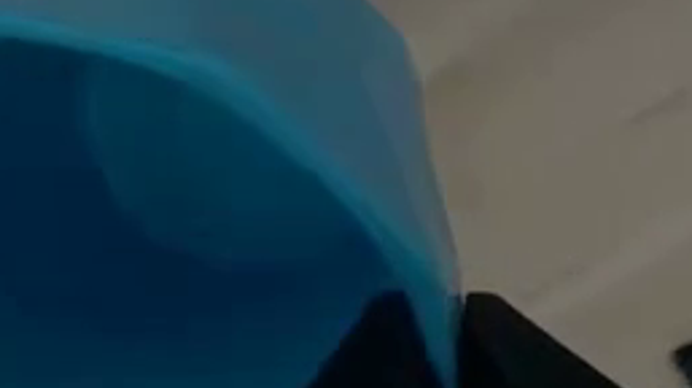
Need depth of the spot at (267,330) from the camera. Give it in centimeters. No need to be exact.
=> About 16cm from the camera.
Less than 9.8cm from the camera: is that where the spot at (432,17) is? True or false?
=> False
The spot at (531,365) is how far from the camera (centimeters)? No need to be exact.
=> I'd estimate 8cm.
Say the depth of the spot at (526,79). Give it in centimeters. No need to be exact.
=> Depth: 25cm.
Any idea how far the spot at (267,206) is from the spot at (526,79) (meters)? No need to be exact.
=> 0.10m
